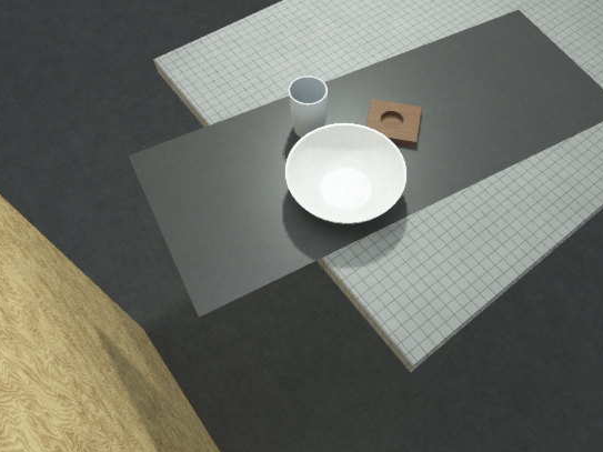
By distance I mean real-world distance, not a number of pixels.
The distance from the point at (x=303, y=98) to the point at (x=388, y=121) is 127 millimeters.
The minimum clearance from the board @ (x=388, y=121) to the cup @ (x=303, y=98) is 56 millimeters.
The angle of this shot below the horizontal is 60°.
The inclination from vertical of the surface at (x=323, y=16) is 90°.
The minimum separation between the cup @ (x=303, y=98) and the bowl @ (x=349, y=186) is 16 millimeters.
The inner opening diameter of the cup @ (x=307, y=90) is 47 millimeters.
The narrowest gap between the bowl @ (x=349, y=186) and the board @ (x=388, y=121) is 28 millimeters.
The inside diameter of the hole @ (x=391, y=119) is 34 millimeters.
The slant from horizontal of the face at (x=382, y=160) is 49°.
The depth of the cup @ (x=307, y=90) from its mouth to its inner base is 68 millimeters.
